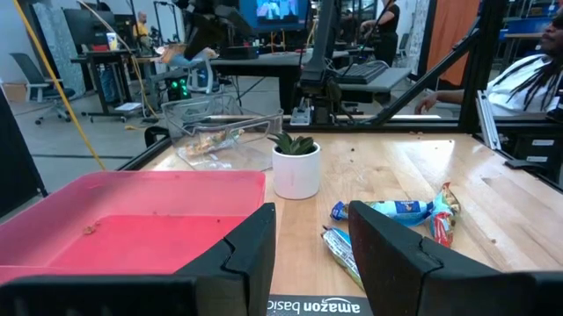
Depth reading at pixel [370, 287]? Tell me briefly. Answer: 9 cm from the camera.
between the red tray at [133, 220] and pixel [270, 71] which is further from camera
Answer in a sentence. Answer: It would be pixel [270, 71].
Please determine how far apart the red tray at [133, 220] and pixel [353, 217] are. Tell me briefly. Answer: approx 39 cm
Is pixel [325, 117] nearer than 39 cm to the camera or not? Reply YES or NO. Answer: NO.
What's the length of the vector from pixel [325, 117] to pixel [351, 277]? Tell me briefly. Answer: Around 50 cm.
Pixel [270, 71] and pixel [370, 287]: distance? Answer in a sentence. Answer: They're about 115 cm apart.
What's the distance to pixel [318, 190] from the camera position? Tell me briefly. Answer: Looks like 46 cm.
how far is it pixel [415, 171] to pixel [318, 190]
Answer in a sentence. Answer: The distance is about 19 cm.
